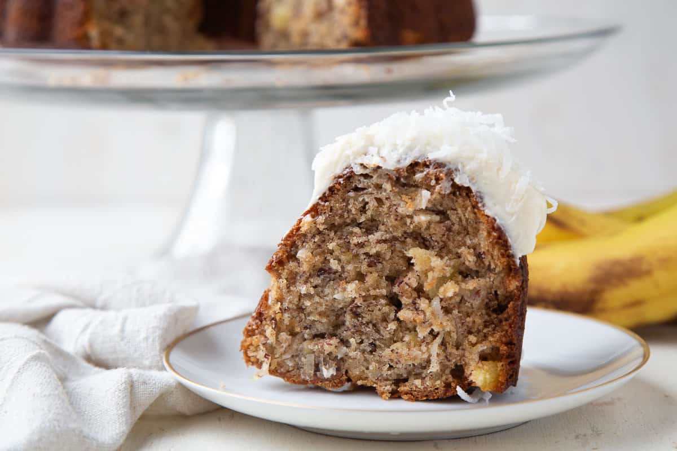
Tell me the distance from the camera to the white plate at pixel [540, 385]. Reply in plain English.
Seen from the camera, the white plate at pixel [540, 385] lies at a depth of 47.4 cm.

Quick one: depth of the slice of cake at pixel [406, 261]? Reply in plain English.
From the lens, the slice of cake at pixel [406, 261] is about 47.0 cm away.

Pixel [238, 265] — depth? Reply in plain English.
From the lens, pixel [238, 265] is about 69.5 cm away.

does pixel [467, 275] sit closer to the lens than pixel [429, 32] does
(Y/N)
Y

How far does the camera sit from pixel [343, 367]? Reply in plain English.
Pixel [343, 367] appears at a camera distance of 47.5 cm.

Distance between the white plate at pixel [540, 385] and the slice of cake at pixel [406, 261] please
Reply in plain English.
The distance of the white plate at pixel [540, 385] from the slice of cake at pixel [406, 261] is about 6.3 cm.

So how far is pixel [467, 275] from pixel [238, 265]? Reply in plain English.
The real-world distance between pixel [467, 275] and pixel [238, 265] is approximately 25.1 cm.

